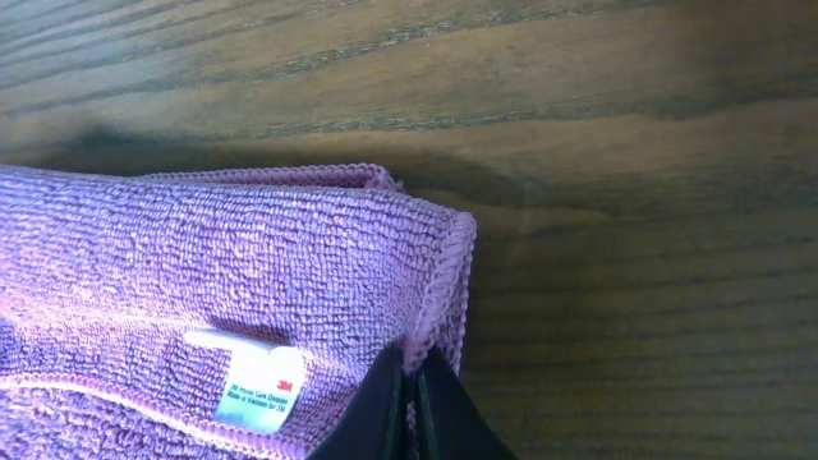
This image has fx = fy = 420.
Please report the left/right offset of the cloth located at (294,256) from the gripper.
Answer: Left 0.026 meters.
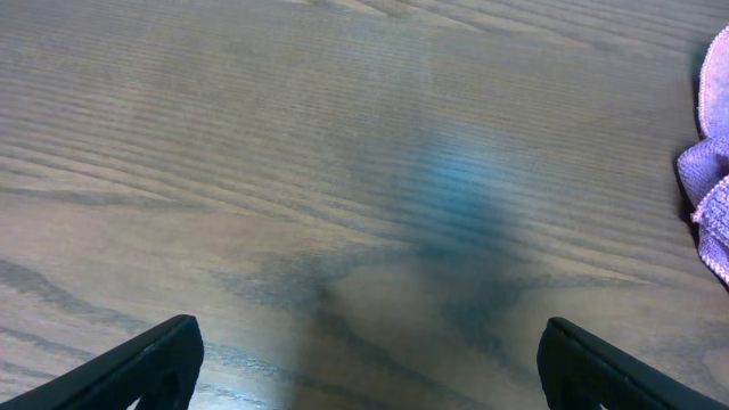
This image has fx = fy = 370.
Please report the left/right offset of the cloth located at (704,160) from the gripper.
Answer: Right 0.213 meters.
